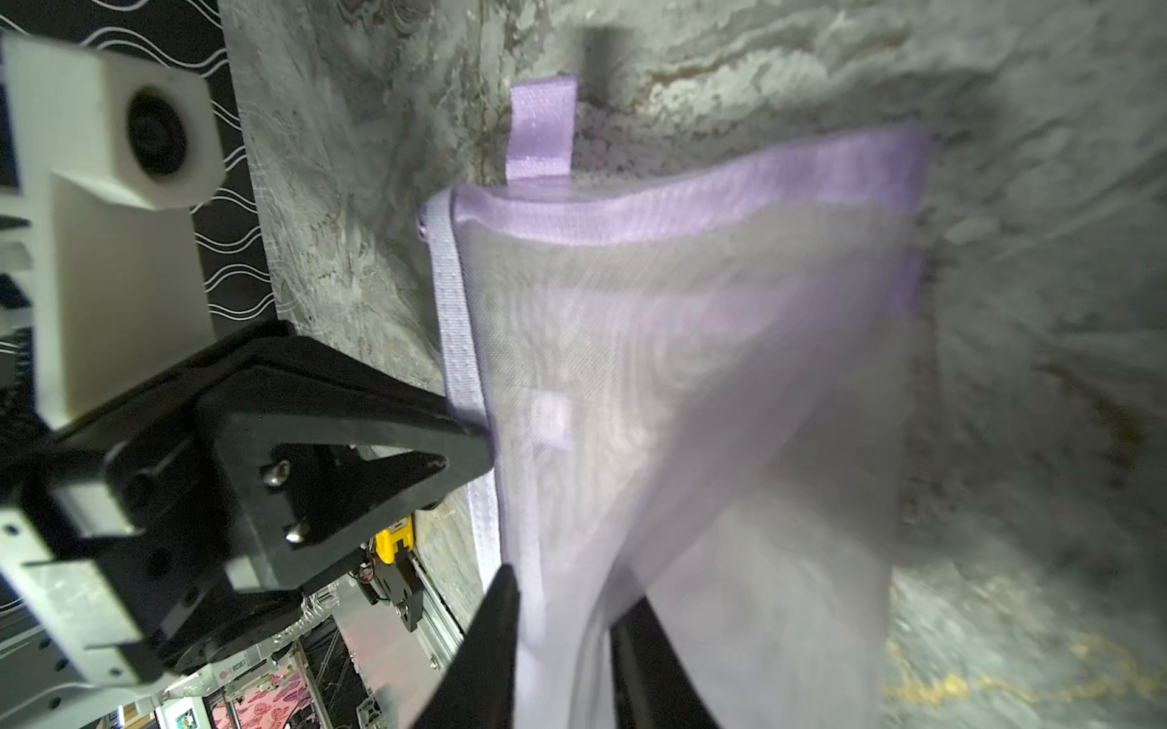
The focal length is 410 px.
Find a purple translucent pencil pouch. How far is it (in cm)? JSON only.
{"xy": [735, 327], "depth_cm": 9.2}
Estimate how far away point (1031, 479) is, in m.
0.069
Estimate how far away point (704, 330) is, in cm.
9.7
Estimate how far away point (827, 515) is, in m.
0.091
